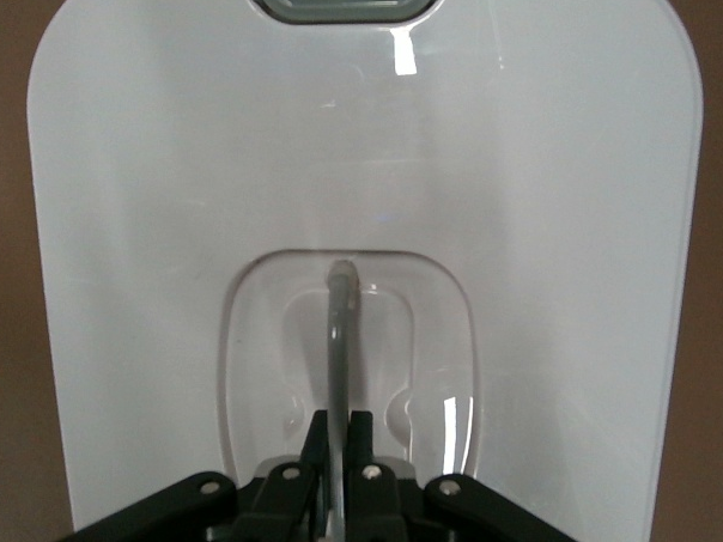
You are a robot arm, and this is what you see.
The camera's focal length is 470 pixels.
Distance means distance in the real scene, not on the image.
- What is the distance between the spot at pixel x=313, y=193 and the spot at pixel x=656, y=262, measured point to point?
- About 123 mm apart.
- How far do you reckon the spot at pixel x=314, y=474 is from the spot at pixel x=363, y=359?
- My estimate is 57 mm.
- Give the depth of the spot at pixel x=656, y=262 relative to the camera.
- The camera is 159 mm from the spot at pixel x=656, y=262.
